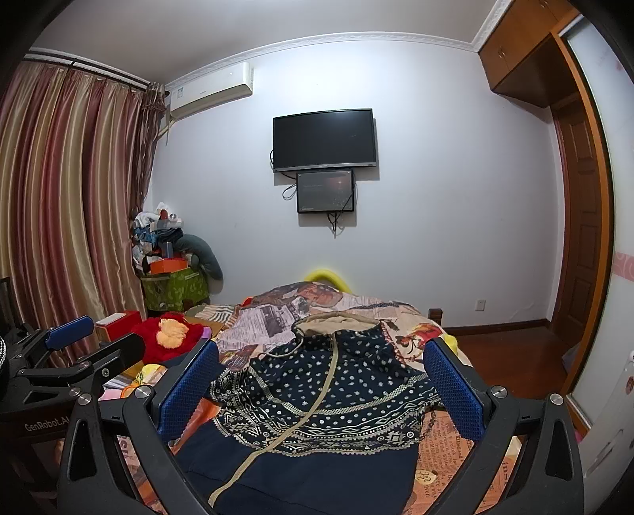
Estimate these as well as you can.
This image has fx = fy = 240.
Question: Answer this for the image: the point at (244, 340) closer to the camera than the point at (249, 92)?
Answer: yes

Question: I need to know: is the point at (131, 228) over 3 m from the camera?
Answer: no

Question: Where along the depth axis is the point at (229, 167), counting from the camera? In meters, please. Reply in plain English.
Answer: That's 1.76 m.

